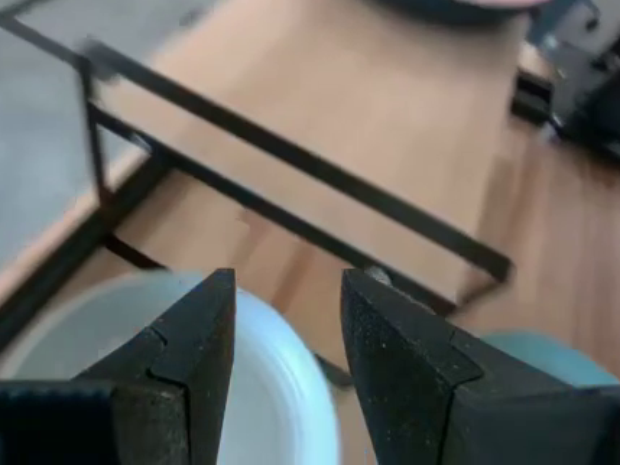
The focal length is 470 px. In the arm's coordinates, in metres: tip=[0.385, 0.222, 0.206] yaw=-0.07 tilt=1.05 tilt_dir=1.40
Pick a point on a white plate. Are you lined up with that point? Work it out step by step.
White plate: pixel (279, 422)
Spot straight below the gripper: below the picture
Error right in the picture ~ 0.040 m
Error up in the picture ~ 0.028 m
Picture right, in the arm's axes = (cos(yaw), sin(yaw)) = (cos(-0.07), sin(-0.07)) = (0.998, -0.070)
Picture up, in the arm's axes = (-sin(yaw), cos(yaw)) = (0.070, 0.998)
Move = error right * picture right + error up * picture up = 0.040 * (0.998, -0.070) + 0.028 * (0.070, 0.998) = (0.042, 0.025) m
New position = tip + move = (0.385, 0.222) + (0.042, 0.025) = (0.427, 0.247) m
Distance to move = sqrt(0.042**2 + 0.025**2) = 0.049 m
Lined up (within 0.02 m)? 0.049 >= 0.02, so no
